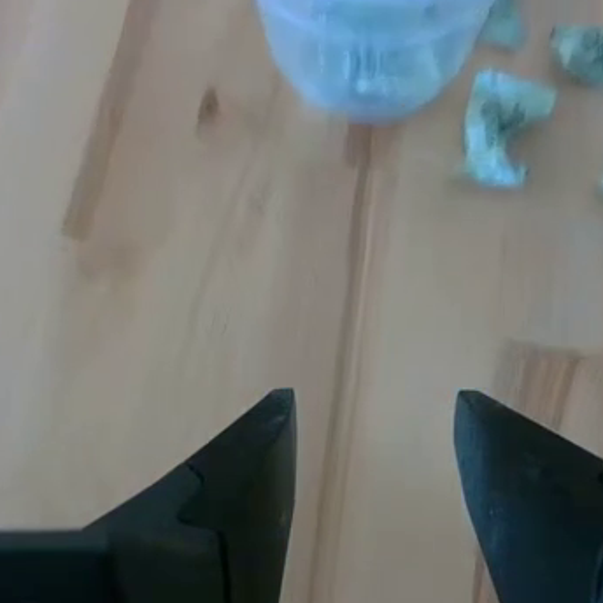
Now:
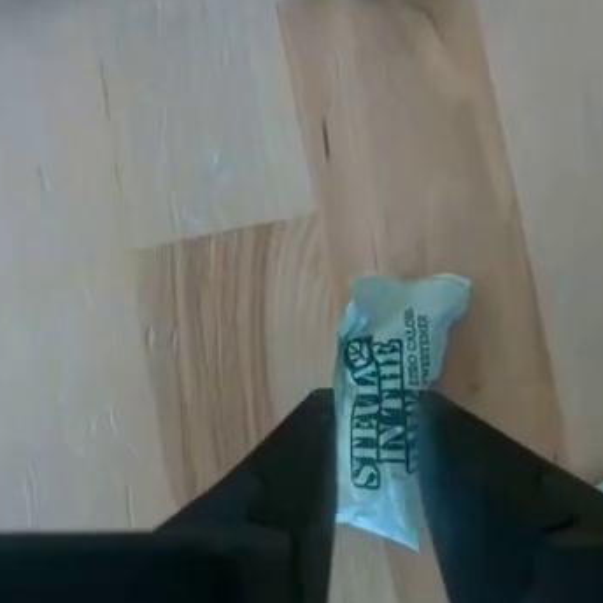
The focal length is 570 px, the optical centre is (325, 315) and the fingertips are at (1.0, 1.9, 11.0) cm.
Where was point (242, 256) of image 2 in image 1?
[558, 376]
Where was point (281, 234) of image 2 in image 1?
[583, 366]
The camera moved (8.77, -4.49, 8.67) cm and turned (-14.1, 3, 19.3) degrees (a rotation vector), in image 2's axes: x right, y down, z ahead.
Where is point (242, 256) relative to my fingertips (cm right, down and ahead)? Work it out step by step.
Match in image 1: (558, 376)
Lens distortion: small
Without the rotation = (558, 376) rotated by (14.1, -3, -19.3) degrees = (512, 162)
Disparity in x = 512 - 242 = 270 px
Pixels from centre = 512 - 325 = 187 px
Depth = (focal length · move right - pixels from centre · move ahead) / disparity = (570 · 8.77 - 187 · 8.67) / 270 = (4998.9 - 1621.29) / 270 = 3377.61 / 270 = 12.5 cm
Right of the camera = (x - centre x) · depth / focal length = (242 - 325) · 12.5 / 570 = -1.8 cm
Down from the camera = (y - centre y) · depth / focal length = (256 - 315) · 12.5 / 570 = -1.3 cm
Offset = (right, down, depth) - fingertips = (-1.8, -1.3, 12.5) - (1.0, 1.9, 11.0) = (-2.8, -3.2, 1.5) cm
Is that point where the fingertips would close? no
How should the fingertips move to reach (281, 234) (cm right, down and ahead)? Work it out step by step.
Match in image 1: (583, 366)
Lens distortion: small
Without the rotation = (583, 366) rotated by (14.1, -3, -19.3) degrees = (533, 144)
Disparity in x = 533 - 281 = 252 px
Pixels from centre = 533 - 325 = 208 px
Depth = (focal length · move right - pixels from centre · move ahead) / disparity = (570 · 8.77 - 208 · 8.67) / 252 = (4998.9 - 1803.36) / 252 = 3195.54 / 252 = 12.7 cm
Right of the camera = (x - centre x) · depth / focal length = (281 - 325) · 12.7 / 570 = -1.0 cm
Down from the camera = (y - centre y) · depth / focal length = (234 - 315) · 12.7 / 570 = -1.8 cm
Offset = (right, down, depth) - fingertips = (-1.0, -1.8, 12.7) - (1.0, 1.9, 11.0) = (-2.0, -3.7, 1.7) cm
Is that point where the fingertips would close? no
